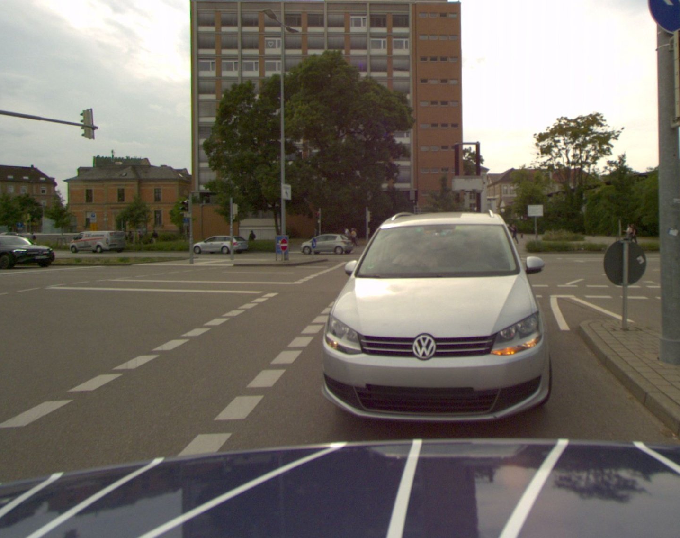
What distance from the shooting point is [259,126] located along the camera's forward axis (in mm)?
40583

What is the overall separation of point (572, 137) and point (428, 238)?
2252 inches

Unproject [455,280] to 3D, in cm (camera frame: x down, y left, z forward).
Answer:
(14, -138, 491)

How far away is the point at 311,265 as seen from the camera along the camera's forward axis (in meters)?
21.5

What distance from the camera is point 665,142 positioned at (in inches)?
138

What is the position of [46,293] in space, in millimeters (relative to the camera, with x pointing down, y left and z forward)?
(569, 7770, 13617)

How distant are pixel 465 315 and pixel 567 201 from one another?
6181 centimetres

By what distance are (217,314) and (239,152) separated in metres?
35.4

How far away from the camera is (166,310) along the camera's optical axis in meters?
9.95

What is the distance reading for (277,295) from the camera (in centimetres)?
1120

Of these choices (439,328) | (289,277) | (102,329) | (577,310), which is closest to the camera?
(439,328)

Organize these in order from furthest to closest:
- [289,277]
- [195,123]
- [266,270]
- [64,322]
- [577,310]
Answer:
[195,123] > [266,270] > [289,277] > [64,322] > [577,310]

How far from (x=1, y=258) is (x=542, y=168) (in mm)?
54353

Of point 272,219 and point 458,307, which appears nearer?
point 458,307

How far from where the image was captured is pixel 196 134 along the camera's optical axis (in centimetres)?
7152

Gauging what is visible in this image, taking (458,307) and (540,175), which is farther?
(540,175)

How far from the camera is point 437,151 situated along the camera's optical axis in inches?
2614

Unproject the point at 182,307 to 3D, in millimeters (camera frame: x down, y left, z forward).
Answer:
(778, 3240, 10186)

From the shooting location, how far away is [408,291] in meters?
3.95

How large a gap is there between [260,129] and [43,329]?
3707 centimetres

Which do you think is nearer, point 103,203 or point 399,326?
point 399,326

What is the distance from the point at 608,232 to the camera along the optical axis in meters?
42.8

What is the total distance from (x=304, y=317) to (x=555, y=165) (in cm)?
5586
